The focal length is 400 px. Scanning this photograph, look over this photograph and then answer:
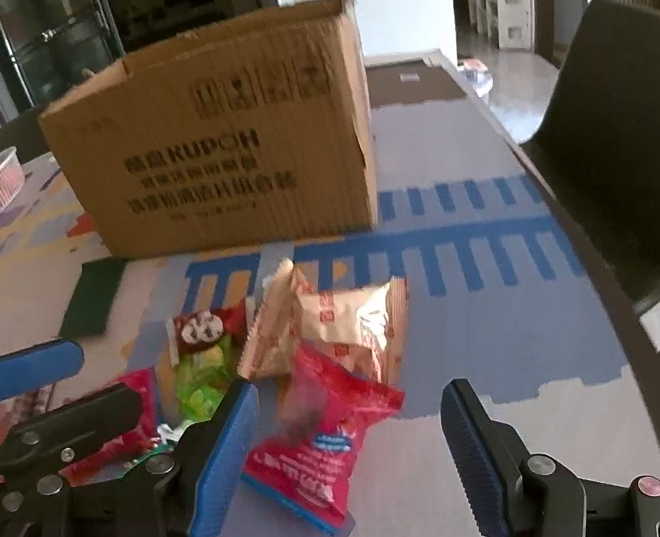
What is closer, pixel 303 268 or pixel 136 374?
pixel 136 374

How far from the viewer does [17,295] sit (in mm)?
339

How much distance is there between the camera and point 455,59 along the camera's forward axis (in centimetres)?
127.7

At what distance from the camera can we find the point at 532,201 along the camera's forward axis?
0.907 ft

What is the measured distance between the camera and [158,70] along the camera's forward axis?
19.9cm

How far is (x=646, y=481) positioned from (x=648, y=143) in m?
0.610

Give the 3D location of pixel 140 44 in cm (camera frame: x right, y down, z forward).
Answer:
(-175.6, -204.6, 294.0)

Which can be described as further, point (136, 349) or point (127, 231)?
point (127, 231)

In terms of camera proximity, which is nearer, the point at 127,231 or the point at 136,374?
the point at 136,374

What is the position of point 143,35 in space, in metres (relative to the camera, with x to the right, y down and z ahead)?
(-1.722, -2.121, 2.889)

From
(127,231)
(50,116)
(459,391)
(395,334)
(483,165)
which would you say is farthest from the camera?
(483,165)

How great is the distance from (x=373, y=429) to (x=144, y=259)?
24.5 cm

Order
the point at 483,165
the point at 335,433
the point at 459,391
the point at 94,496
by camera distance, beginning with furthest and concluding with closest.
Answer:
the point at 483,165
the point at 335,433
the point at 459,391
the point at 94,496

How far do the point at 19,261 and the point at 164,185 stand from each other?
0.305 meters

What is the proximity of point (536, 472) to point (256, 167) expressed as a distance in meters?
0.228

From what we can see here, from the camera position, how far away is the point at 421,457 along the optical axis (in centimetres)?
16.6

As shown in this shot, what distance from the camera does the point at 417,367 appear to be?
201 millimetres

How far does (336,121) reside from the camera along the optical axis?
22.1 cm

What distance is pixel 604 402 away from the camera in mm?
159

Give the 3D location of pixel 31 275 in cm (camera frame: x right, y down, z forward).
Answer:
(-33.9, 0.5, 35.9)

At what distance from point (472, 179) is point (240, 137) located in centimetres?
18.9

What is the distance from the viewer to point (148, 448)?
0.603 feet

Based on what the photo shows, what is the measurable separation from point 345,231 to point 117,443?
0.674 ft
